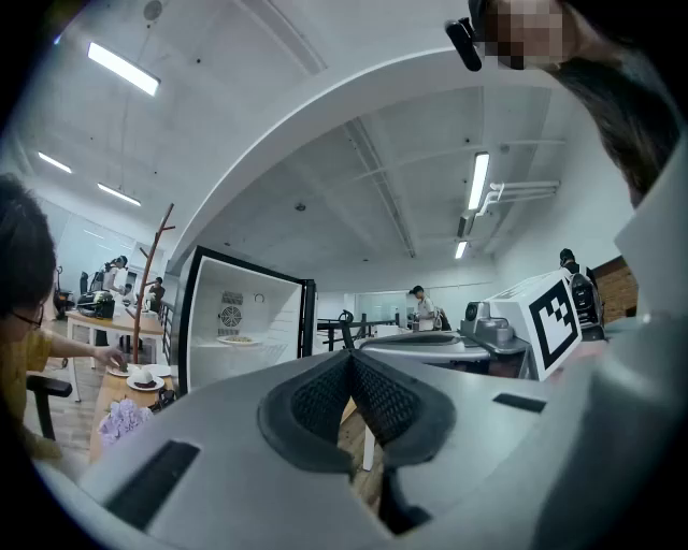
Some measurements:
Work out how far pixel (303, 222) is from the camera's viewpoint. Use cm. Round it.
373
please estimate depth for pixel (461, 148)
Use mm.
1614
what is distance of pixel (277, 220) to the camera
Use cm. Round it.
358
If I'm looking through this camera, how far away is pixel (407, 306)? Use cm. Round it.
546
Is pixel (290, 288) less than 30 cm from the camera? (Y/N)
N
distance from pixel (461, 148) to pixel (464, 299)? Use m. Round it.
4.84
